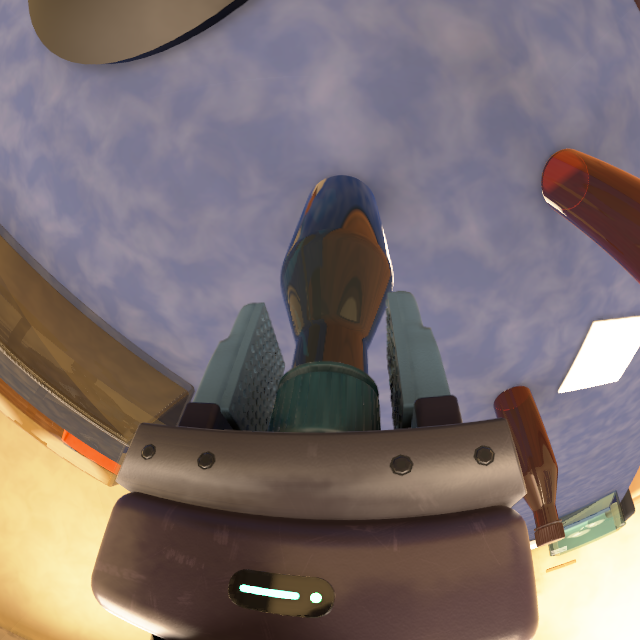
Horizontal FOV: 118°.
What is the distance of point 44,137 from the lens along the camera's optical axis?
177 mm

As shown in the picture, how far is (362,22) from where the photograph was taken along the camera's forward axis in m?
0.13

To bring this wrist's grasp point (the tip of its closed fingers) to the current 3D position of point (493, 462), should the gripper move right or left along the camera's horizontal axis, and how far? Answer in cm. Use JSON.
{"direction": "right", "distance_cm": 3.1}

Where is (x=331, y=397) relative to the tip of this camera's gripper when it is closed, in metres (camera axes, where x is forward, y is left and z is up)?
(-0.057, 0.002, -0.014)

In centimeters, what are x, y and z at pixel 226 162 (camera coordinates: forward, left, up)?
(20.4, 7.0, 11.7)

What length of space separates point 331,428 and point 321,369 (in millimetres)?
19

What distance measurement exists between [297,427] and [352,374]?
23 mm

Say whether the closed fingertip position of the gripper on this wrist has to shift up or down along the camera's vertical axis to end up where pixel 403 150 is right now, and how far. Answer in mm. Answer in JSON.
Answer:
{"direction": "up", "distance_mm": 124}

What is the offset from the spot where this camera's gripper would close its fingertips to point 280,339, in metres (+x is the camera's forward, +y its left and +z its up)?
(0.184, 0.045, -0.015)

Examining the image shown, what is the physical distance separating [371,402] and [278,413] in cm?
2.5

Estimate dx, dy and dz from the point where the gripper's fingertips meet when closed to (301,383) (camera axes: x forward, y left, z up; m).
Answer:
(-0.052, 0.009, -0.011)

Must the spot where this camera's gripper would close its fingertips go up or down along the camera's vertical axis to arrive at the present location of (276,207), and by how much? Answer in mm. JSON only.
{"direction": "up", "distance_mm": 91}

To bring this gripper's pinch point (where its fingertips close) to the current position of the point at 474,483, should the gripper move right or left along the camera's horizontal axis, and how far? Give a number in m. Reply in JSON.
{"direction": "right", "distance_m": 0.026}

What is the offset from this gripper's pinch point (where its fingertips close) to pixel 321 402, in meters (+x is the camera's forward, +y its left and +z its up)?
(-0.058, 0.004, -0.015)

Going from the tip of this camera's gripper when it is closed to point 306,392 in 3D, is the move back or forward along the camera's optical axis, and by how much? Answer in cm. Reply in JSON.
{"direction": "back", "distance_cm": 5.5}

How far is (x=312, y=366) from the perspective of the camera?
8.3 centimetres

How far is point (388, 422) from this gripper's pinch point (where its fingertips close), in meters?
0.31

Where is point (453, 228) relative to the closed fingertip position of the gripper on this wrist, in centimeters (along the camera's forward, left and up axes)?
(9.2, -10.1, 7.8)

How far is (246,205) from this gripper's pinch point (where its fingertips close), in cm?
14.8

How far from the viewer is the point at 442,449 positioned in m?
0.06
